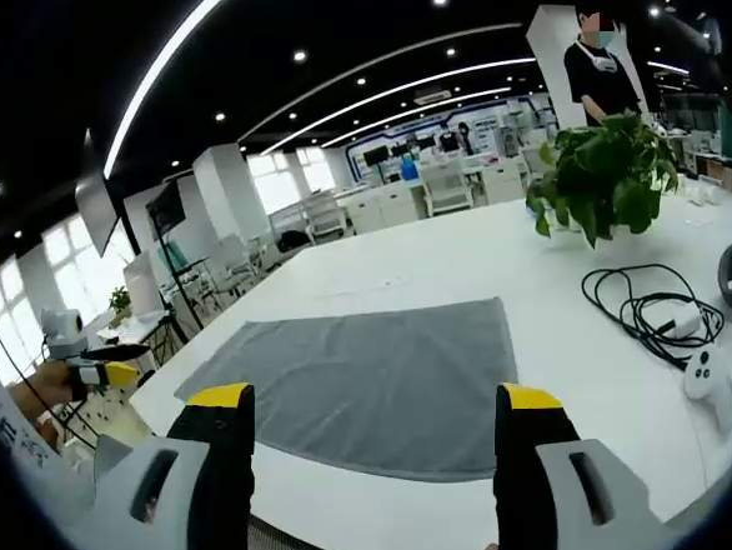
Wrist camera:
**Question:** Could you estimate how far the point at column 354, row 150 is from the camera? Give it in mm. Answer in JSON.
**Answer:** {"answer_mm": 5977}

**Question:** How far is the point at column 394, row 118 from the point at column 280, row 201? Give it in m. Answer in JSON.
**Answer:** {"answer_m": 3.359}

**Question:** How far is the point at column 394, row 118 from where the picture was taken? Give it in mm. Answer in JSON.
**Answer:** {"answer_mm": 5542}

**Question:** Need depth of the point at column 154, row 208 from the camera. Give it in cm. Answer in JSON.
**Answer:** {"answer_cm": 162.4}

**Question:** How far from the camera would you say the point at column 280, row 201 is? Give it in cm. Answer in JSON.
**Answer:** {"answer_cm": 568.7}

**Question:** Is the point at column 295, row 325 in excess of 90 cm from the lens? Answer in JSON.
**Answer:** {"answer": false}

